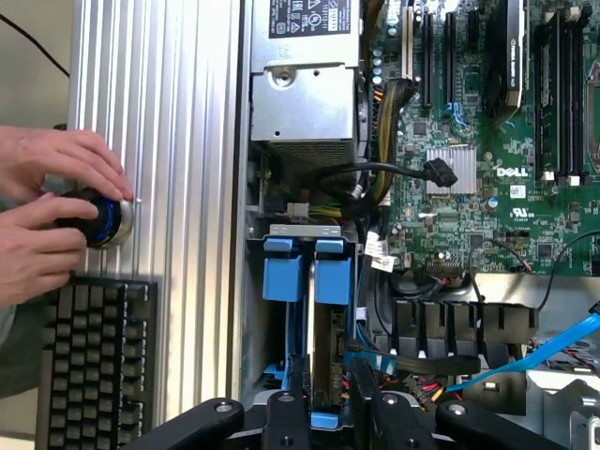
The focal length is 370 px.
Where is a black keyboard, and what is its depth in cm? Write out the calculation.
Pixel: (95, 400)
Opposite edges: (43, 362), (153, 367)
Size in the image = sqrt((153 - 43)^2 + (367 - 362)^2) = 110 px
True size: about 12.2 cm
Depth = focal length * true size / size in the image = 370 * 12.2 / 110 = 41.0 cm
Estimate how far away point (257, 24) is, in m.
0.229
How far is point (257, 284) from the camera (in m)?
0.249
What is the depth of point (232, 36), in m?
0.419
